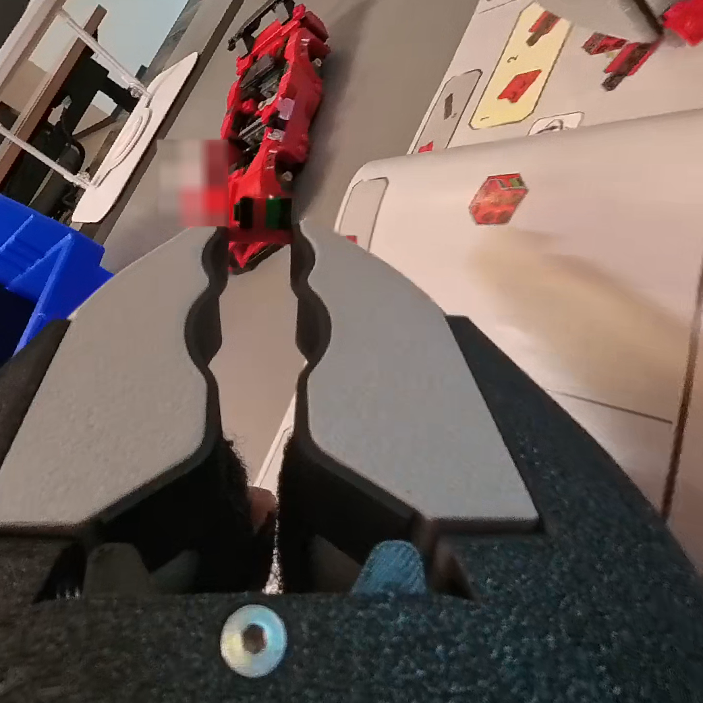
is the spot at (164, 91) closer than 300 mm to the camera Nope.
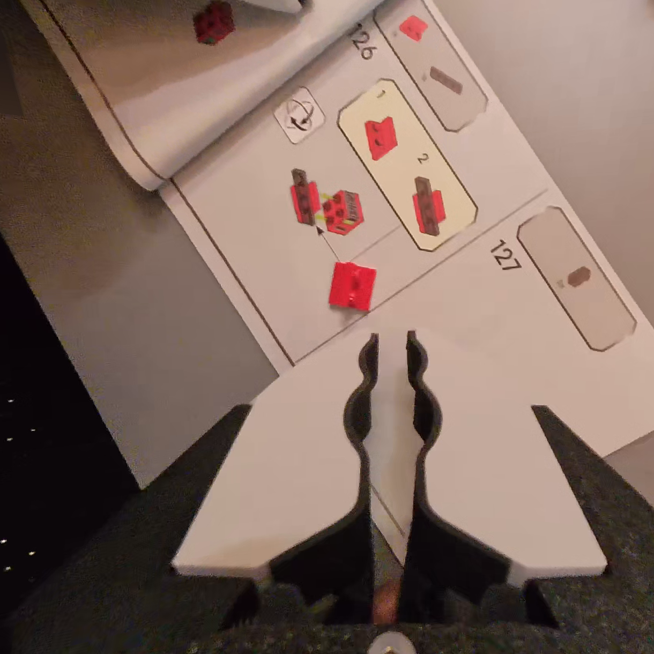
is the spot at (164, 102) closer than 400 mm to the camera Yep.
